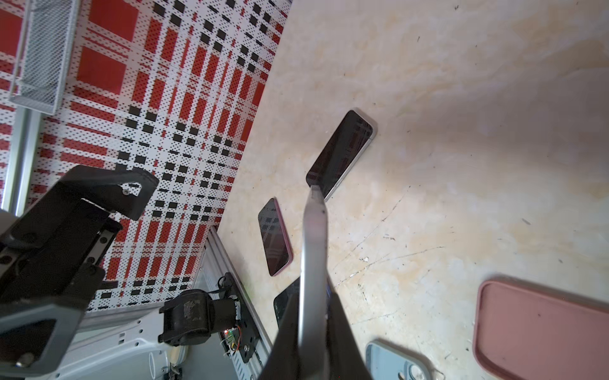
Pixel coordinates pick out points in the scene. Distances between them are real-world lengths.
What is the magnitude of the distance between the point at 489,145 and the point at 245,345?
1.723ft

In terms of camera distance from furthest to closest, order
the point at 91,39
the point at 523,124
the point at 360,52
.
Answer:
the point at 91,39 → the point at 360,52 → the point at 523,124

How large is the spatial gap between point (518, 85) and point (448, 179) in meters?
0.104

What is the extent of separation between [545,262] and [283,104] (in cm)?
50.5

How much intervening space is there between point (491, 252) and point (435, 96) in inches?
6.95

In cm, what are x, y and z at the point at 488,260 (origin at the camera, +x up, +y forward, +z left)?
(-6.7, 20.4, -17.2)

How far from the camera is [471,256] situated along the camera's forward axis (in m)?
0.214

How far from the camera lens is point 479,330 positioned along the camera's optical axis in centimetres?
19.8

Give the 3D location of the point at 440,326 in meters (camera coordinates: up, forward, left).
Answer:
(-0.138, 0.222, -0.138)

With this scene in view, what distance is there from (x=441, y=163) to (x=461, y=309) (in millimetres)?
144

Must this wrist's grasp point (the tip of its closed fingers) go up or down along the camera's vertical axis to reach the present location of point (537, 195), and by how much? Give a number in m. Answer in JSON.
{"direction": "up", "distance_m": 0.042}

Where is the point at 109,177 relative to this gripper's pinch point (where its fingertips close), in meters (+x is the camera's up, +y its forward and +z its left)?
(0.057, 0.091, 0.172)

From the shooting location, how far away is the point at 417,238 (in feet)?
0.833

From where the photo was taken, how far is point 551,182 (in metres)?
0.182

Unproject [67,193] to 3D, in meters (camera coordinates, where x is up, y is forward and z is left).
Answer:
(-0.007, 0.189, 0.215)

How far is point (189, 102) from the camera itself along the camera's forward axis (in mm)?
584

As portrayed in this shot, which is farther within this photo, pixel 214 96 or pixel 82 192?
pixel 214 96

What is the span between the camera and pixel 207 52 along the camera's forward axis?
0.571m

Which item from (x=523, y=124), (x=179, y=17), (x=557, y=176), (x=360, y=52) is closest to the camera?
(x=557, y=176)

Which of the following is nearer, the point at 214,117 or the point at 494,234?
the point at 494,234

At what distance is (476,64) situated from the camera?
23.9cm

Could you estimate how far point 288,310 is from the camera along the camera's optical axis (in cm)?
8.0

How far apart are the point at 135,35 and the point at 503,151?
704 millimetres

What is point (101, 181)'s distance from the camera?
18.6 cm

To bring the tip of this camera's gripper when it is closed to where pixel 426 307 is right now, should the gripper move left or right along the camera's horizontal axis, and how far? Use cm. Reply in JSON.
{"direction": "right", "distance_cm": 13.1}

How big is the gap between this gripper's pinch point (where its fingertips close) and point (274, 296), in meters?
0.372
